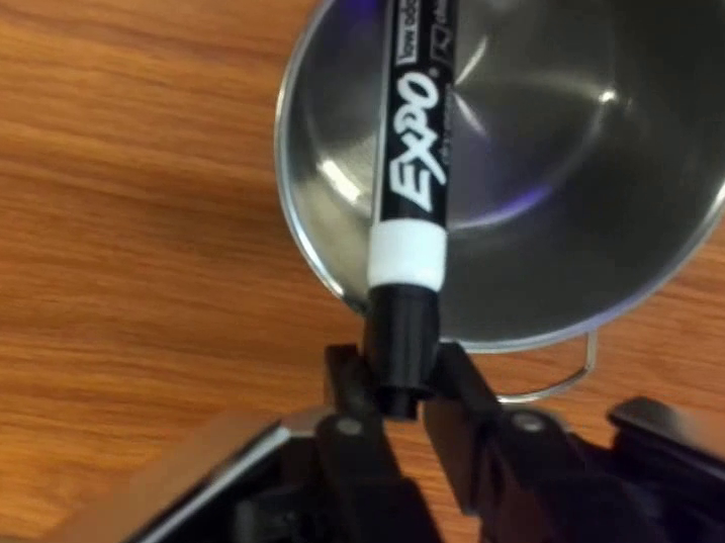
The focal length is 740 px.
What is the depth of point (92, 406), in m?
0.26
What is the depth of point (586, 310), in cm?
16.7
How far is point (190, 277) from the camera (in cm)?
23.8
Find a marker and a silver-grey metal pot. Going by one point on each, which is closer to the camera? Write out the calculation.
Marker: at (412, 174), depth ≈ 16.1 cm
Silver-grey metal pot: at (610, 51), depth ≈ 19.7 cm
Compare the depths: 16.1 < 19.7
Closer to the camera: marker
